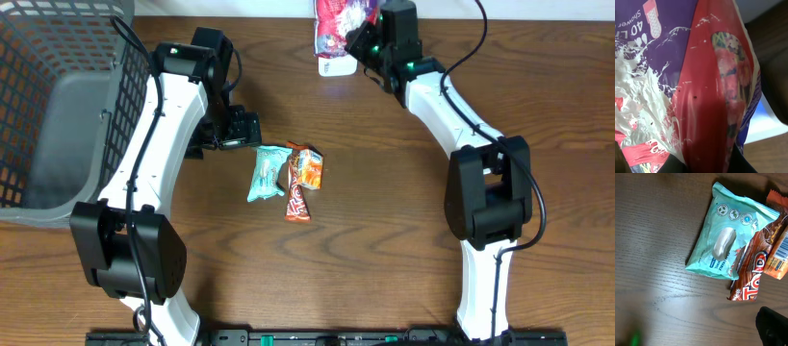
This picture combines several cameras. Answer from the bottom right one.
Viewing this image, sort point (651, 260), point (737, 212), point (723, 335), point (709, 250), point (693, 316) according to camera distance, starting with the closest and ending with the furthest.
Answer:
point (737, 212) < point (709, 250) < point (651, 260) < point (693, 316) < point (723, 335)

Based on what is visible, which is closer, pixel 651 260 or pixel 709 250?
pixel 709 250

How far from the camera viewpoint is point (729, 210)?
0.614ft

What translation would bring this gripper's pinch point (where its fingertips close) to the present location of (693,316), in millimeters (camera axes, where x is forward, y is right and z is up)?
(212, -4, -78)

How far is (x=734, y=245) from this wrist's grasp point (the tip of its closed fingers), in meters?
0.13

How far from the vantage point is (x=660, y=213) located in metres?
0.21

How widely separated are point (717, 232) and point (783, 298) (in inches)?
8.10

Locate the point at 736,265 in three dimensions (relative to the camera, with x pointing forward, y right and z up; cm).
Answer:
(22.6, 4.8, -0.8)

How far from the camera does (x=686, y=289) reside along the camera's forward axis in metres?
0.27

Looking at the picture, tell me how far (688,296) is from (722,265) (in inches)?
4.22

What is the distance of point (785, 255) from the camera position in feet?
0.73

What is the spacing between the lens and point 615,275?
0.787ft

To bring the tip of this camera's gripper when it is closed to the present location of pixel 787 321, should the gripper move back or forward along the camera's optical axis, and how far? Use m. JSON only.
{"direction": "back", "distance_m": 0.017}

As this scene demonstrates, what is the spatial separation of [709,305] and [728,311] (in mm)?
43

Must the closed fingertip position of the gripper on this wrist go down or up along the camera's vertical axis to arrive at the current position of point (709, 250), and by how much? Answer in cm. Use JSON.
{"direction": "up", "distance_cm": 4.6}

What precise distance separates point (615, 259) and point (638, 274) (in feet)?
0.14

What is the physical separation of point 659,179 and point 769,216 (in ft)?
0.45

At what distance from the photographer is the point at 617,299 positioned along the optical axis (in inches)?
10.35

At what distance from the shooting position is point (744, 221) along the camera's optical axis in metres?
0.19

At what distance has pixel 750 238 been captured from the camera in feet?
0.66

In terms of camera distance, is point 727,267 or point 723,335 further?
point 723,335

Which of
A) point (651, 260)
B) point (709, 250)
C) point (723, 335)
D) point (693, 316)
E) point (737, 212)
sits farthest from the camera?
point (723, 335)

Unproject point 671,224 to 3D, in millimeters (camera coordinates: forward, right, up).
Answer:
(215, -42, 49)

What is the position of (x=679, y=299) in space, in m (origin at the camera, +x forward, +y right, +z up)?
(0.282, -0.040, -0.073)

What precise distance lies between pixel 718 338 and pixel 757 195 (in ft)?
0.96

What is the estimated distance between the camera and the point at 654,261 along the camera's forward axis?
0.24 meters

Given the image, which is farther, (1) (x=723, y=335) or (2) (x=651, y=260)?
(1) (x=723, y=335)
